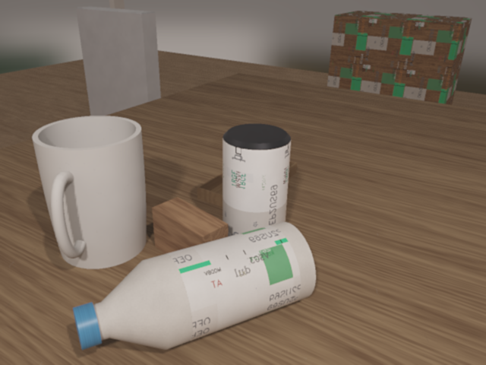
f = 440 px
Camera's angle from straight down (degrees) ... 64
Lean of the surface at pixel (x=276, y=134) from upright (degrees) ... 90
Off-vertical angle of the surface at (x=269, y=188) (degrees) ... 0
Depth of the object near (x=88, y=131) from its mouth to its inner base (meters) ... 0.12
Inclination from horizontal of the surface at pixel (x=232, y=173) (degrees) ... 90
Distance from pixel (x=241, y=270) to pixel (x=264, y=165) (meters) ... 0.11
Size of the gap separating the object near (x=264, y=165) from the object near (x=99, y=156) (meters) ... 0.08
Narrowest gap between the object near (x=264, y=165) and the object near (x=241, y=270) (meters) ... 0.02
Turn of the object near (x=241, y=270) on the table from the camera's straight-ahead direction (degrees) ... 61
